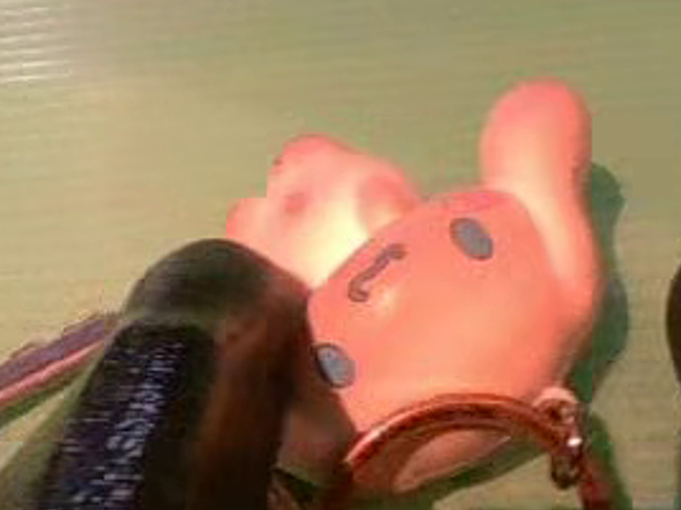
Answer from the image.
Is the spot at pixel (x=105, y=272) more remote from the camera than the spot at pixel (x=405, y=224)?
Yes.

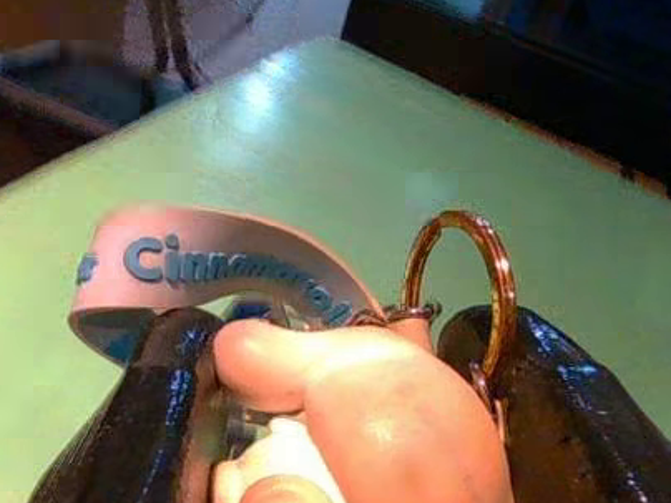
Is the spot at pixel (x=254, y=80) more remote from the camera than the keychain at (x=347, y=470)?
Yes.

